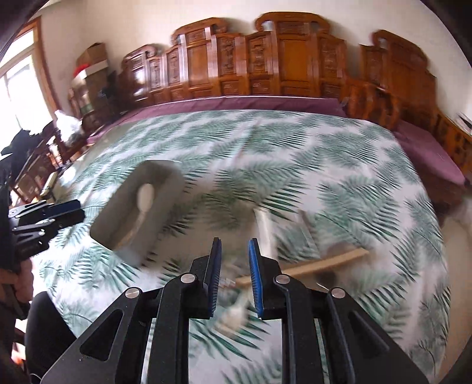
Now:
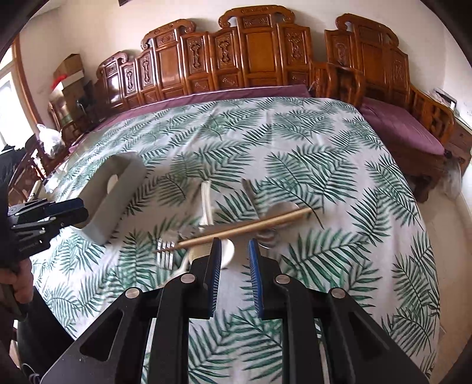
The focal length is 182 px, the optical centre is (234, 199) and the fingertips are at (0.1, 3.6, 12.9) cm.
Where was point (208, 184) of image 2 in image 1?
[264, 212]
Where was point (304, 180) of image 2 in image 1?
[356, 217]
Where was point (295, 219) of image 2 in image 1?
[352, 260]
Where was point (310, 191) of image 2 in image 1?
[363, 229]
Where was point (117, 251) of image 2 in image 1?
[155, 278]
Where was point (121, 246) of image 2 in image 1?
[160, 272]
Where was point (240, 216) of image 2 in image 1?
[299, 252]
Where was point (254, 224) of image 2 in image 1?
[316, 264]
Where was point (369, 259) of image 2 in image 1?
[404, 298]
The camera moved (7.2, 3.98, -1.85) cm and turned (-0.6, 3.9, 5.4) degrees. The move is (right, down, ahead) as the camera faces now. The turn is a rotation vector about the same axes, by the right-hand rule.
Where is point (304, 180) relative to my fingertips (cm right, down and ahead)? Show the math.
Same point in image 1: (356, 217)
Lens distortion: too large to triangulate
Depth by eye ≈ 28.9 cm
Right of the camera ≈ 11.8 cm
Down from the camera ≈ -3.1 cm
Offset = (right, down, depth) - fingertips = (11.8, -3.1, 28.9) - (0.1, 3.6, 12.9) = (11.7, -6.7, 16.0) cm
If I closed now, would that point be between the fingertips? no
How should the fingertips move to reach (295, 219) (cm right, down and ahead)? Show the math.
Same point in image 1: (352, 260)
Lens distortion: too large to triangulate
Depth by eye ≈ 23.0 cm
Right of the camera ≈ 7.9 cm
Down from the camera ≈ 2.6 cm
Offset = (right, down, depth) - fingertips = (7.9, 2.6, 23.0) - (0.1, 3.6, 12.9) = (7.8, -1.0, 10.1) cm
If I closed now, would that point be between the fingertips? no
